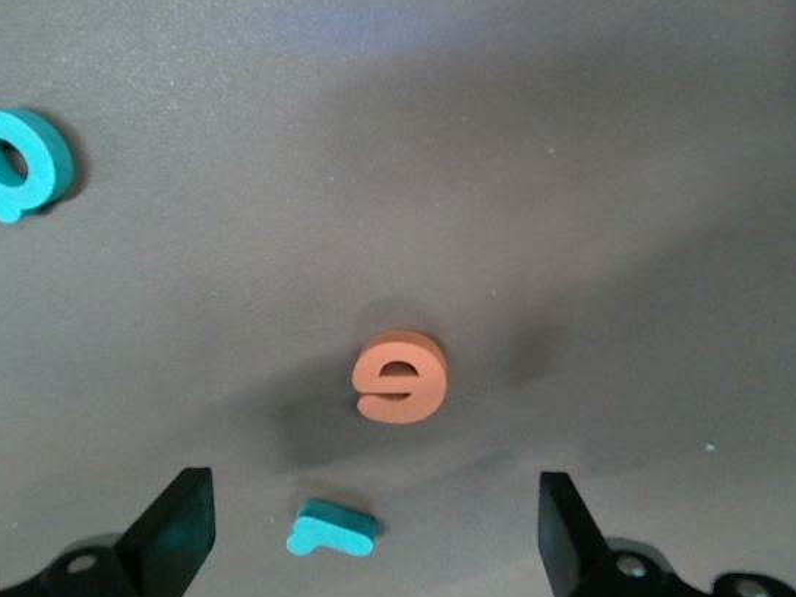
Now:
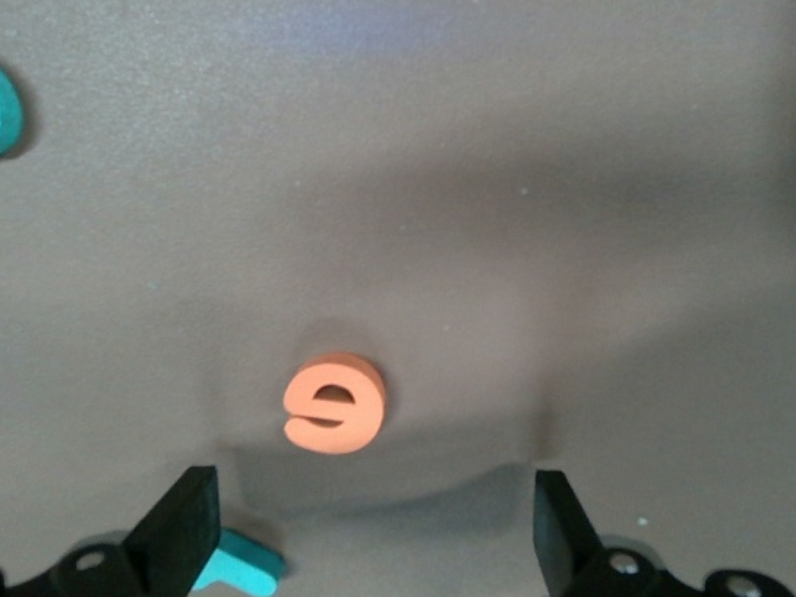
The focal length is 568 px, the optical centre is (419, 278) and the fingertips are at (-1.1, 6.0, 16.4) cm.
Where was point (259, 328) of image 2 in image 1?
[319, 318]
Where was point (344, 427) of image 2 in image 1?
[412, 399]
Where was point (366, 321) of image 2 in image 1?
[417, 297]
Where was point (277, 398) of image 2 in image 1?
[346, 379]
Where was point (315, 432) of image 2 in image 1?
[386, 406]
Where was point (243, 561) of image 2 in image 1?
[338, 526]
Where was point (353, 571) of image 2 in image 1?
[440, 523]
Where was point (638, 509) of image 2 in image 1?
[704, 436]
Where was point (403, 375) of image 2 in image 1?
[459, 341]
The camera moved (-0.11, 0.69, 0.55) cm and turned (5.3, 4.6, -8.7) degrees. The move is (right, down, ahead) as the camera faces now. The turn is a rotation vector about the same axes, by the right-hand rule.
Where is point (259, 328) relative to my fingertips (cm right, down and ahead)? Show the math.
Match in image 1: (319, 318)
Lens distortion: small
Corrected for the turn = (319, 318) rotated by (-5.3, -4.6, 8.7) degrees = (261, 353)
Disparity in y = 353 − 328 = 25 px
Pixels from centre = 353 − 278 = 75 px
Depth = (focal length × move down − pixels from centre × move ahead) / disparity = (568 × 0.69 − 75 × 0.55) / 25 = (391.92 − 41.25) / 25 = 350.67 / 25 = 14.0 cm
Right of the camera = (x − centre x) × depth / focal length = (259 − 419) × 14.0 / 568 = -3.9 cm
Down from the camera = (y − centre y) × depth / focal length = (328 − 278) × 14.0 / 568 = 1.2 cm
From the fingertips = (right, down, depth) − fingertips = (-3.9, 1.2, 14.0) − (-1.1, 6.0, 16.4) = (-2.8, -4.8, -2.4) cm
Is that point where the fingertips would close? no
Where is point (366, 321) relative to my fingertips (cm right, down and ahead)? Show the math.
Match in image 1: (417, 297)
Lens distortion: small
Corrected for the turn = (417, 297) rotated by (-5.3, -4.6, 8.7) degrees = (364, 346)
Disparity in y = 346 − 321 = 25 px
Pixels from centre = 346 − 278 = 68 px
Depth = (focal length × move down − pixels from centre × move ahead) / disparity = (568 × 0.69 − 68 × 0.55) / 25 = (391.92 − 37.4) / 25 = 354.52 / 25 = 14.2 cm
Right of the camera = (x − centre x) × depth / focal length = (366 − 419) × 14.2 / 568 = -1.3 cm
Down from the camera = (y − centre y) × depth / focal length = (321 − 278) × 14.2 / 568 = 1.1 cm
From the fingertips = (right, down, depth) − fingertips = (-1.3, 1.1, 14.2) − (-1.1, 6.0, 16.4) = (-0.2, -4.9, -2.2) cm
Is that point where the fingertips would close? no
